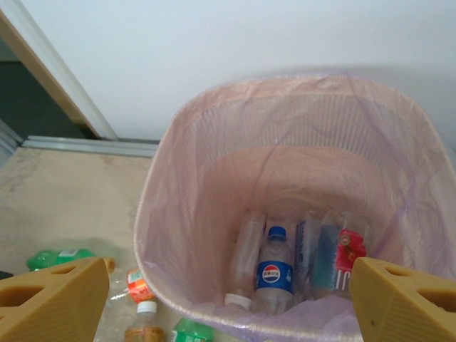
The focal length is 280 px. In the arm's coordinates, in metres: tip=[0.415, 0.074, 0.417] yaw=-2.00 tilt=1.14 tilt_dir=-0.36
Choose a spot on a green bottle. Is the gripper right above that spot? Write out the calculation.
Green bottle: at (187, 330)
Spot straight below the gripper: (254, 323)
Error right in the picture ≈ -0.115 m
Error up in the picture ≈ 0.032 m (measured in the arm's xy plane; from this camera angle, the point appears below the landing spot)
Picture right, in the arm's axes = (cos(yaw), sin(yaw)) = (cos(-2.00), sin(-2.00)) = (-0.416, -0.909)
Picture up, in the arm's axes = (-sin(yaw), cos(yaw)) = (0.909, -0.416)
Move = error right * picture right + error up * picture up = -0.115 * (-0.416, -0.909) + 0.032 * (0.909, -0.416) = (0.077, 0.091) m
Goal = tip + move = (0.415, 0.074) + (0.077, 0.091) = (0.492, 0.165) m
Distance to move = sqrt(0.077^2 + 0.091^2) = 0.119 m
Lined up (within 0.02 m)? 0.119 >= 0.02, so no
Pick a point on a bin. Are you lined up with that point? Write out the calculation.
Bin: at (283, 146)
Spot straight below the gripper: (254, 323)
Error right in the picture ≈ 0.043 m
Error up in the picture ≈ 0.224 m
Picture right, in the arm's axes = (cos(yaw), sin(yaw)) = (cos(-2.00), sin(-2.00)) = (-0.416, -0.909)
Picture up, in the arm's axes = (-sin(yaw), cos(yaw)) = (0.909, -0.416)
Move = error right * picture right + error up * picture up = 0.043 * (-0.416, -0.909) + 0.224 * (0.909, -0.416) = (0.186, -0.132) m
Goal = tip + move = (0.415, 0.074) + (0.186, -0.132) = (0.601, -0.058) m
Distance to move = sqrt(0.186^2 + (-0.132)^2) = 0.228 m
Lined up (within 0.02 m)? 0.228 >= 0.02, so no
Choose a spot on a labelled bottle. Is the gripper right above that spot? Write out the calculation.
Labelled bottle: at (273, 295)
Spot straight below the gripper: (254, 323)
Error right in the picture ≈ 0.009 m
Error up in the picture ≈ 0.076 m
Picture right, in the arm's axes = (cos(yaw), sin(yaw)) = (cos(-2.00), sin(-2.00)) = (-0.416, -0.909)
Picture up, in the arm's axes = (-sin(yaw), cos(yaw)) = (0.909, -0.416)
Move = error right * picture right + error up * picture up = 0.009 * (-0.416, -0.909) + 0.076 * (0.909, -0.416) = (0.065, -0.040) m
Goal = tip + move = (0.415, 0.074) + (0.065, -0.040) = (0.480, 0.034) m
Distance to move = sqrt(0.065^2 + (-0.040)^2) = 0.076 m
Lined up (within 0.02 m)? 0.076 >= 0.02, so no
